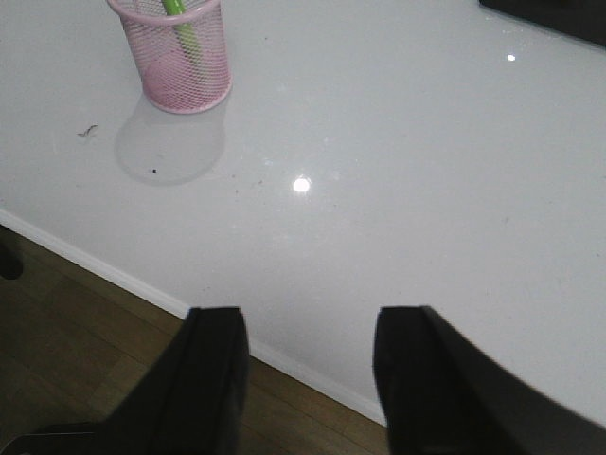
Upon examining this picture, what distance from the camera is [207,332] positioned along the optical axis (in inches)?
3.92

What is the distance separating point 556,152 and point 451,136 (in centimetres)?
9.1

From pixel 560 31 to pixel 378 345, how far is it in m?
0.515

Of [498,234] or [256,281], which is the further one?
[498,234]

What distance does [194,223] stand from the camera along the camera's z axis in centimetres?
36.9

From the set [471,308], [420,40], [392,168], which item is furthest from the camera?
[420,40]

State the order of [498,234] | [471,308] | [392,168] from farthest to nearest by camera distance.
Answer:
[392,168] → [498,234] → [471,308]

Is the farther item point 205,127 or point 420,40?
point 420,40

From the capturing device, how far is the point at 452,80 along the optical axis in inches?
18.00

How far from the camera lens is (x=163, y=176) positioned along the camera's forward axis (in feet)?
1.280

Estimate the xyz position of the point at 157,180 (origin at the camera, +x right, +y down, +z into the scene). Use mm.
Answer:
(-118, -30, 389)

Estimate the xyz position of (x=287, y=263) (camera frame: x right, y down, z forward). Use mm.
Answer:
(-10, 35, 354)

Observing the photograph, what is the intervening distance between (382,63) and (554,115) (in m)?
0.168

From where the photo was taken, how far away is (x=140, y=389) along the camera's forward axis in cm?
8.4

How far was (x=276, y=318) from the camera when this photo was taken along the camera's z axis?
33.2 cm

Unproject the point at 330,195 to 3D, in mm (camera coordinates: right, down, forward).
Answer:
(26, -17, 386)

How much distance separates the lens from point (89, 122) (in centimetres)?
41.7

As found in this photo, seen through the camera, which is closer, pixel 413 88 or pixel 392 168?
pixel 392 168

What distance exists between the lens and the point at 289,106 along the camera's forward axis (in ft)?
1.424

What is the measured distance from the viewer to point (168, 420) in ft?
0.249

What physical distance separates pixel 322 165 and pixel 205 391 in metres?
0.330

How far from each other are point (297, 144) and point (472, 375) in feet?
1.131

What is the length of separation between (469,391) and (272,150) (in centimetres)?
34.5
